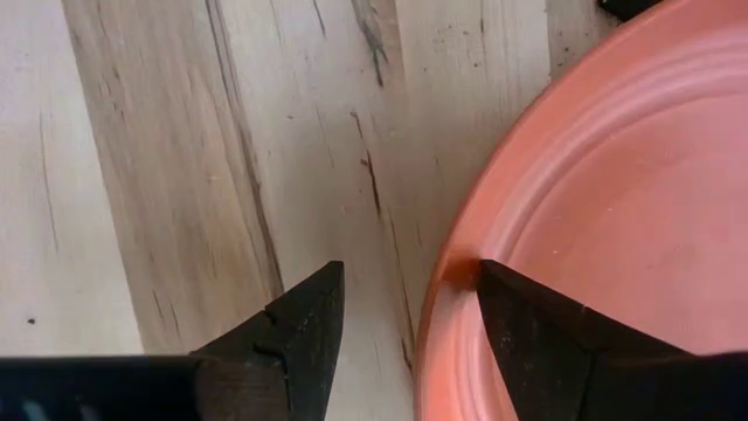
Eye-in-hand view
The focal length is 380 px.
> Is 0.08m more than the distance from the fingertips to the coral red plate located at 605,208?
yes
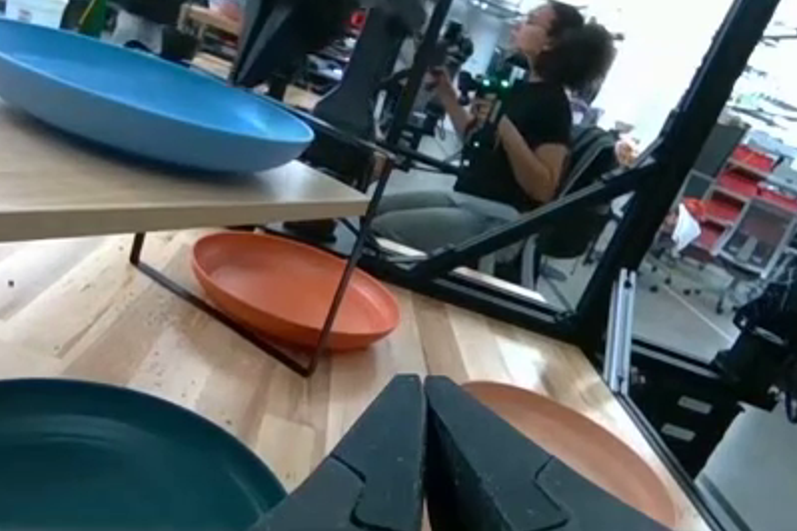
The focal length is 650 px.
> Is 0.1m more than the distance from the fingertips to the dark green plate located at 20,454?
no
